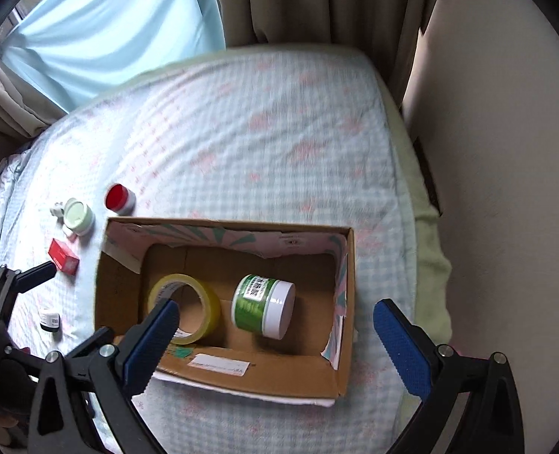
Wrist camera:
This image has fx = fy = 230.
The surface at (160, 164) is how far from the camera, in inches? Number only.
15.2
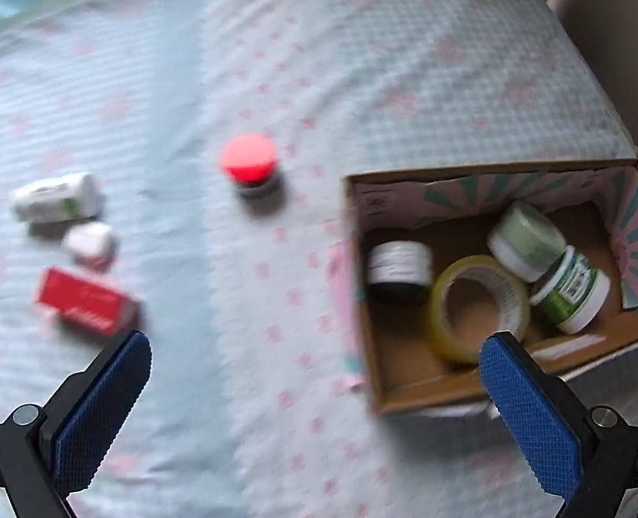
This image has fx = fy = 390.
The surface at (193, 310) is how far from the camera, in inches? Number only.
14.1
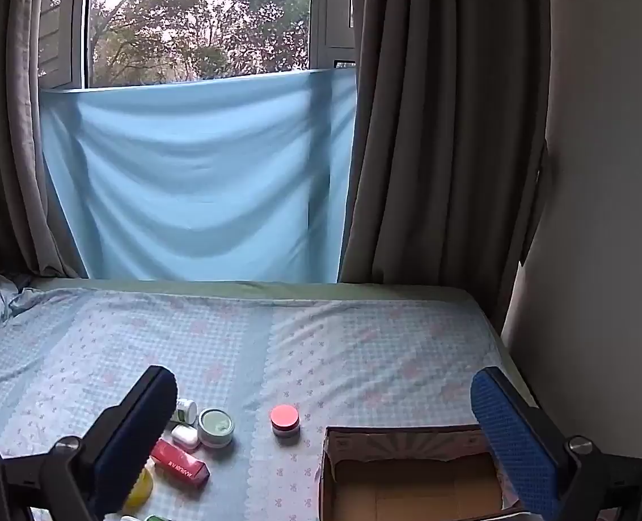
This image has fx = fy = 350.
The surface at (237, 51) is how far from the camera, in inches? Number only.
38.6
